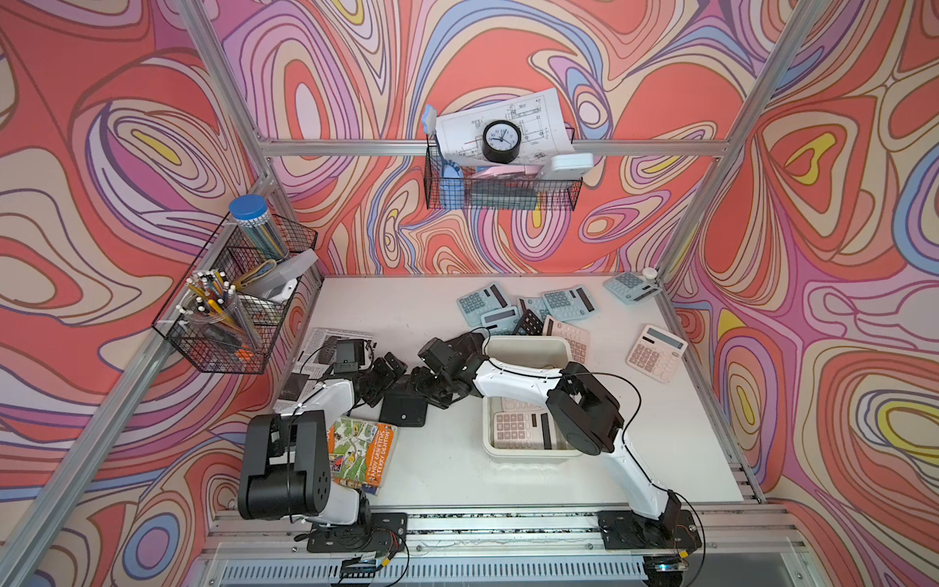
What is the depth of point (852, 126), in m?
0.630
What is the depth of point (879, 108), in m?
0.587
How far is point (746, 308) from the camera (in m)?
0.875
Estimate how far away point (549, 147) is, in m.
0.837
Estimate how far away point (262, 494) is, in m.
0.435
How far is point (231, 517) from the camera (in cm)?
78.4
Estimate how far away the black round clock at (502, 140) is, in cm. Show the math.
Edges: (482, 140), (521, 140)
Physical size ≈ 8.6 cm
Apparent size = 521 - 482 = 39 px
Focal length ≈ 360 px
Distance from the camera = focal length * physical size / apparent size = 360 * 8.6 / 39 = 79.4 cm
